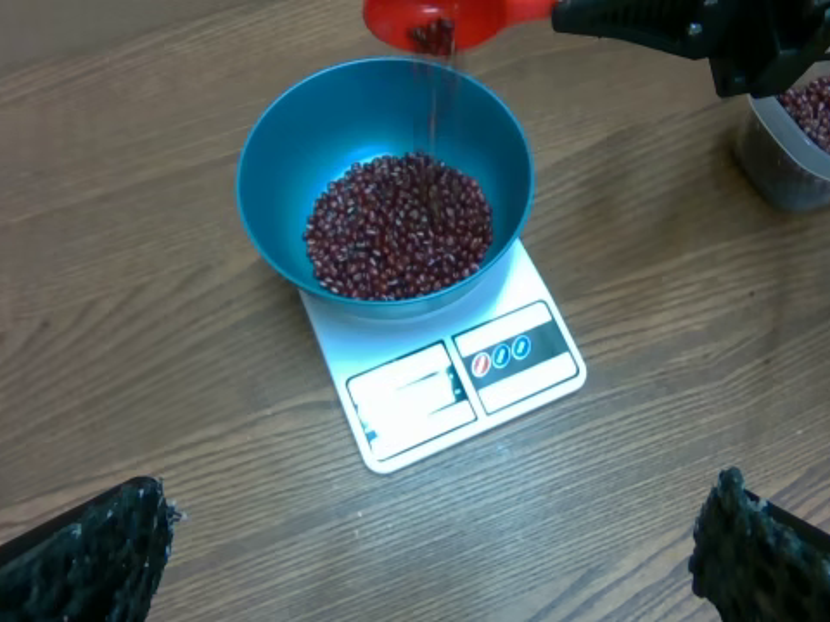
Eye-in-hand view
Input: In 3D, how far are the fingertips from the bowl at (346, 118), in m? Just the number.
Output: 0.323
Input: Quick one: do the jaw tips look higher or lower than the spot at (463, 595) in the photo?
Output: higher
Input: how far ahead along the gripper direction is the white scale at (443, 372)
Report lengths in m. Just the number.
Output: 0.233
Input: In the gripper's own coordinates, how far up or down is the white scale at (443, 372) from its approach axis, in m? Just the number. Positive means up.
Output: -0.118
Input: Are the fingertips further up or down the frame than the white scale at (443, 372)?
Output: down
